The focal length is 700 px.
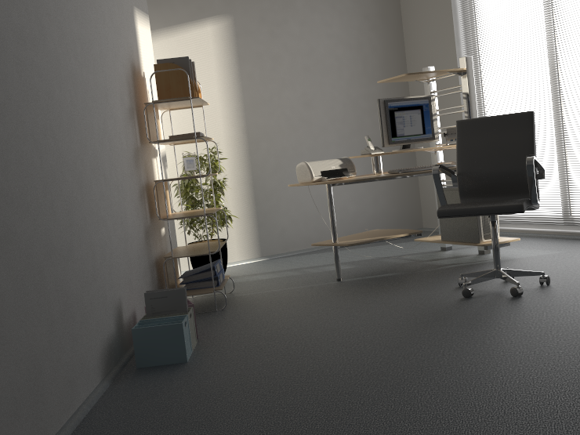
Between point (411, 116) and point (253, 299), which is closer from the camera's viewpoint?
point (253, 299)

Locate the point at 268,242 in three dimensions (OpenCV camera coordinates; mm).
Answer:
(-206, 241, 6700)

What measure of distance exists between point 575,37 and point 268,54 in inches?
108

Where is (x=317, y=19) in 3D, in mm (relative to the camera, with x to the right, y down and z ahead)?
(270, -1979, 6893)

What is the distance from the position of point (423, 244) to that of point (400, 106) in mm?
1598

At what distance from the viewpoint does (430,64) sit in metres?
7.05

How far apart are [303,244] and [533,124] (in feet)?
10.2

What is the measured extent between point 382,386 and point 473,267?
249 centimetres

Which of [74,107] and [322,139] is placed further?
[322,139]

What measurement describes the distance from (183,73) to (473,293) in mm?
2317

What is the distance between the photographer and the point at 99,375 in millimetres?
3096

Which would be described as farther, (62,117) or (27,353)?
(62,117)

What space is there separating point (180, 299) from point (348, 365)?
105cm

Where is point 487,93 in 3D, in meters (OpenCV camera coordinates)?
(1.90, -1.20, 6.65)

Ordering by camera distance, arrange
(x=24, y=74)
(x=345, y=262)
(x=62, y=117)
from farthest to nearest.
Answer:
(x=345, y=262), (x=62, y=117), (x=24, y=74)

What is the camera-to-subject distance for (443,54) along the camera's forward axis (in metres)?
6.86

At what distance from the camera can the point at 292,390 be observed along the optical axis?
9.09 ft

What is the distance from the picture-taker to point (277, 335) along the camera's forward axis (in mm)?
3690

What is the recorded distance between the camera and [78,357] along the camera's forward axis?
285cm

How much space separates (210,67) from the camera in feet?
21.0

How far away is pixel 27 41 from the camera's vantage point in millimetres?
2651

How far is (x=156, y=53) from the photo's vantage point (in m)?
6.17

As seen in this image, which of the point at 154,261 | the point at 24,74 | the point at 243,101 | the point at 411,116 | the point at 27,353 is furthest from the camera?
the point at 243,101
